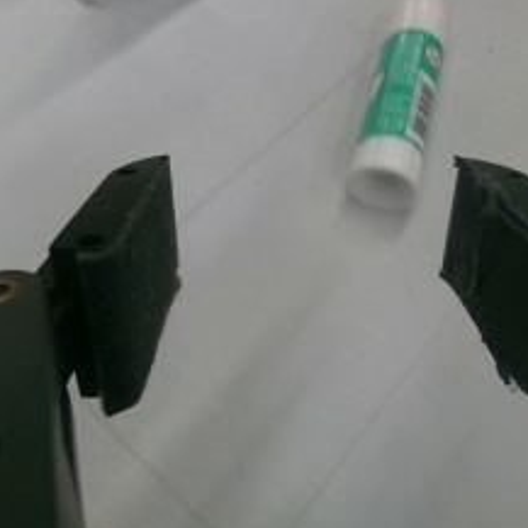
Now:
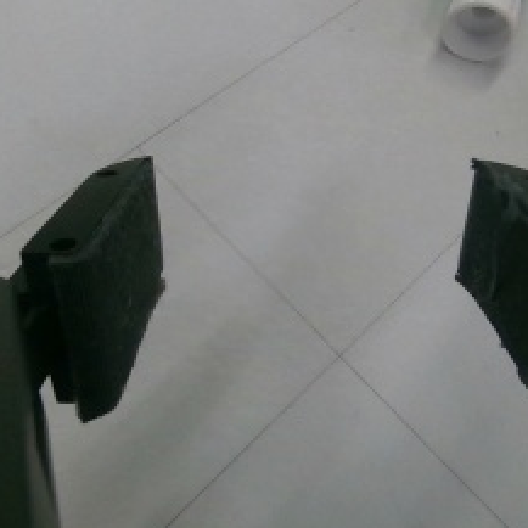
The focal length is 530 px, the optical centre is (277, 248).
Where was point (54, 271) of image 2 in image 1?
on the gripper
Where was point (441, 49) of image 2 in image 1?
[350, 200]
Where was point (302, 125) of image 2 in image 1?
[210, 304]
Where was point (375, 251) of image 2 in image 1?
[290, 446]
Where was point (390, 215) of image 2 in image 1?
[304, 401]
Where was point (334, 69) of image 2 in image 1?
[241, 234]
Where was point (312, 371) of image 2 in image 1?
out of view
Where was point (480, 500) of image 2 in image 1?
out of view
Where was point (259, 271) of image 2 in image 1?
[169, 485]
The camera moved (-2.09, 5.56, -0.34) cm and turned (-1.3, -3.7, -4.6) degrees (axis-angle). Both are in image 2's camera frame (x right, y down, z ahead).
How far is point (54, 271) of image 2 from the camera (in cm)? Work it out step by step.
Match in image 1: it moves with the camera, so can't triangulate
Depth ~ 7.6 cm
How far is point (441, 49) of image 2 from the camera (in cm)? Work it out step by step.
Match in image 1: (350, 200)
Lens distortion: small
Corrected for the turn = (350, 200) rotated by (1.3, 3.7, 4.6) degrees = (390, 195)
Disparity in y = 195 - 49 = 146 px
Pixels from centre = 195 - 248 = -53 px
Depth = (focal length * move down - pixels from centre * move ahead) / disparity = (530 * 5.56 - (-53) * (-0.34)) / 146 = (2946.8 - 18.02) / 146 = 2928.78 / 146 = 20.1 cm
